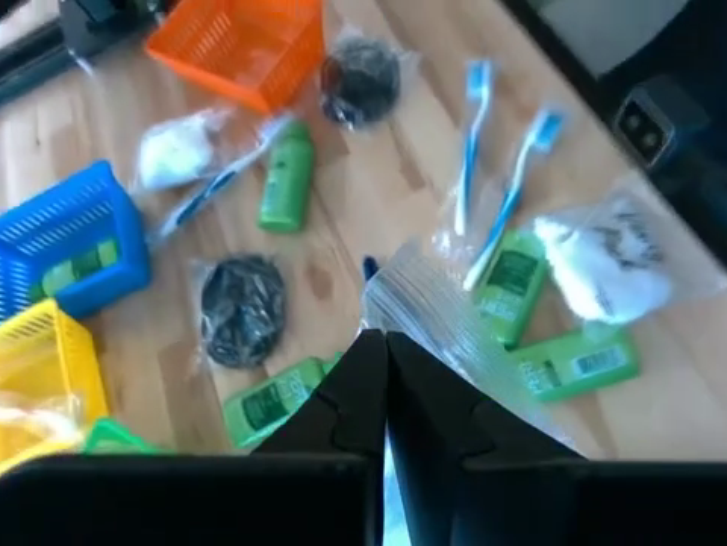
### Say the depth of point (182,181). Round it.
Roughly 0.46 m from the viewpoint.

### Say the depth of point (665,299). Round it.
Roughly 0.32 m from the viewpoint.

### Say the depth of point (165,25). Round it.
Roughly 0.48 m from the viewpoint.

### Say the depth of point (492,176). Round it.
Roughly 0.40 m from the viewpoint.

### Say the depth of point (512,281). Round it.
Roughly 0.34 m from the viewpoint.

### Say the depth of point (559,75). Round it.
Roughly 0.43 m from the viewpoint.

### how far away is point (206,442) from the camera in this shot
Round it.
I'd say 0.37 m.

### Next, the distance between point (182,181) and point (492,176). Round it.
The distance is about 0.28 m.

